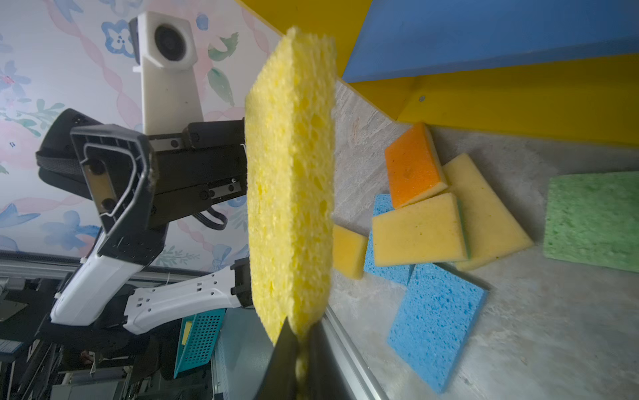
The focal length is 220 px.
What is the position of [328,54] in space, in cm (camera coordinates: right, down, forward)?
(0.8, -4.2, 6.8)

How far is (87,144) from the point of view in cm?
12.8

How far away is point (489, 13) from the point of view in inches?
6.57

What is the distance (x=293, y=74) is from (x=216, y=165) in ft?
0.518

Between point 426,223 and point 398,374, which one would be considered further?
point 398,374

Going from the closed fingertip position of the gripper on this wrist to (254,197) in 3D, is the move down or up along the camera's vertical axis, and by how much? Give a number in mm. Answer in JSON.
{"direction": "up", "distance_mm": 52}

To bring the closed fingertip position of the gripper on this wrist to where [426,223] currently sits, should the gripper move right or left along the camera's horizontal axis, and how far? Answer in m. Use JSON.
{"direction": "right", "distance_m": 0.151}

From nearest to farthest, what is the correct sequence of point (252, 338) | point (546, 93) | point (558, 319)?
point (558, 319), point (546, 93), point (252, 338)

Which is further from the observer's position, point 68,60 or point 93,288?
point 68,60

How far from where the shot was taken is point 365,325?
35.1 cm

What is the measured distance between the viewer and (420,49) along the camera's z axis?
211 millimetres

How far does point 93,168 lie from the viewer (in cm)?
13.7

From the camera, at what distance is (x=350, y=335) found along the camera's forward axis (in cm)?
36.9

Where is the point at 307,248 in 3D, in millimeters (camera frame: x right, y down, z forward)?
(1, 15, 73)

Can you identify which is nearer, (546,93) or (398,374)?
(546,93)

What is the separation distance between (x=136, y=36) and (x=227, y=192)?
126 mm

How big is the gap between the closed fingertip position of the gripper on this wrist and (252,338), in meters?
0.626

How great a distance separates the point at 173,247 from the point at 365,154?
61.6 cm

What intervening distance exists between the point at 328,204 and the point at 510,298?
0.884 ft

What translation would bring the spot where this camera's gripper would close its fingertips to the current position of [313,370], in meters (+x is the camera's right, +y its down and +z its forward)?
(0.004, -0.004, -0.029)

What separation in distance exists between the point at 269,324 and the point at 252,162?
0.254ft

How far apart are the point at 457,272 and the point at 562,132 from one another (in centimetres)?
16.6

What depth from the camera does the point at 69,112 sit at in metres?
0.198

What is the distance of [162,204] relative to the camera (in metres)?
0.168

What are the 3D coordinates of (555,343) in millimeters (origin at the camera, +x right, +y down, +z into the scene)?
(222, 117, 196)

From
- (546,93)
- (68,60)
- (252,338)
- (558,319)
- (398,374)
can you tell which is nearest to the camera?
(558,319)

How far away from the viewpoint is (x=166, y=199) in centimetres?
17.0
